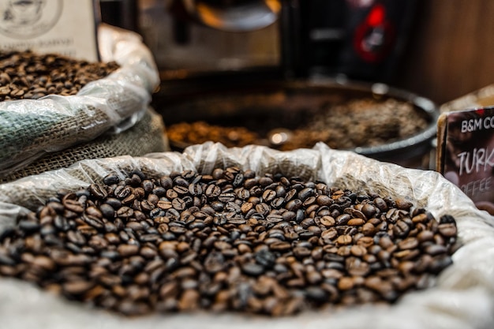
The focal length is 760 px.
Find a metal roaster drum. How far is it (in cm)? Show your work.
Pixel: (308, 117)
Edges: (159, 110), (434, 125)
Size in pixels = √((434 - 159)² + (125 - 110)²) = 275 px
True size ≈ 42.0 cm
Depth = focal length × true size / size in pixels = 760 × 42.0 / 275 = 116.1 cm
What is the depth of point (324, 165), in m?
0.85
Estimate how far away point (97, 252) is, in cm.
72.4
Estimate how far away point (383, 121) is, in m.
1.10
